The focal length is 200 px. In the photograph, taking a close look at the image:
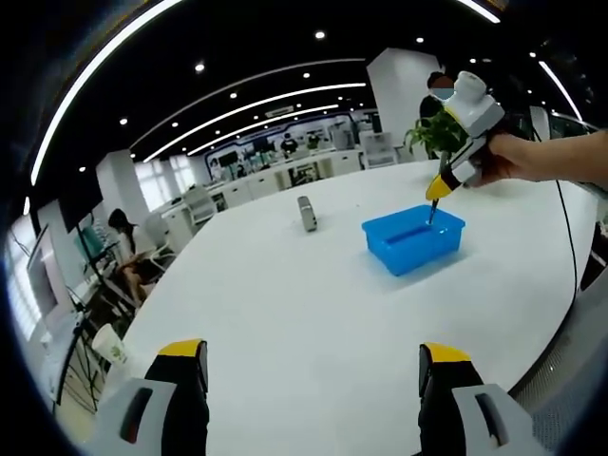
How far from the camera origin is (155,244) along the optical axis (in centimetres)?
161.9

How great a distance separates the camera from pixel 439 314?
0.213 meters

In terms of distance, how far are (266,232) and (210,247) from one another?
215 mm

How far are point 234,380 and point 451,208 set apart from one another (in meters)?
0.604

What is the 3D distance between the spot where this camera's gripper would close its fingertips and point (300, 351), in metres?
0.132

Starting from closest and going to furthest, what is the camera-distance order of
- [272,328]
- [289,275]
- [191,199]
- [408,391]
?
[408,391]
[272,328]
[289,275]
[191,199]

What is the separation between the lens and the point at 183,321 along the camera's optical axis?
31.4 centimetres

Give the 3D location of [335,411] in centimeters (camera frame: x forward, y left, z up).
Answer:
(14.9, -2.0, -16.2)

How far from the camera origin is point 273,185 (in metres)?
2.613

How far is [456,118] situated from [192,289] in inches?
23.52

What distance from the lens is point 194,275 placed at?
1.559 feet

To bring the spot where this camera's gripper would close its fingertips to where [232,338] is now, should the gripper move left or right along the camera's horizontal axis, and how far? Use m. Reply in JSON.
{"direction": "left", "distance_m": 0.128}

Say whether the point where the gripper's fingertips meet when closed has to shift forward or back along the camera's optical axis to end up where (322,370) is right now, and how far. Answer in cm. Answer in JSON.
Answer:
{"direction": "forward", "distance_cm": 8.1}

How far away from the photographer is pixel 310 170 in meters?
4.685

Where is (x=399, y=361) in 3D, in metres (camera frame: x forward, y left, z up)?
(0.179, -0.092, -0.124)

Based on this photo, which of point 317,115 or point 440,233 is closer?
point 440,233

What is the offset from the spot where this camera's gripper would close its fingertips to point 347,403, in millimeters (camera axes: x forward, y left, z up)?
(39, -29, -97)

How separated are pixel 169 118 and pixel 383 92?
13.494 ft

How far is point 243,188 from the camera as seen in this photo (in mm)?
2558

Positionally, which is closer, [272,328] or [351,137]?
[272,328]

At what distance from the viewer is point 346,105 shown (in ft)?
14.302

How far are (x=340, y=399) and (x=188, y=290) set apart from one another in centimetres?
42.0

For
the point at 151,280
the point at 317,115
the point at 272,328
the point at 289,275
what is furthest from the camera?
the point at 317,115

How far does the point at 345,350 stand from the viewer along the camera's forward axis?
21.3 centimetres

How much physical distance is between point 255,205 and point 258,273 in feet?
2.092

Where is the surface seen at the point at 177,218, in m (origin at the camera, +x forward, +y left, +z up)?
(2.567, 2.143, 0.447)

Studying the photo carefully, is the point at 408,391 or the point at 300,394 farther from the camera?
the point at 300,394
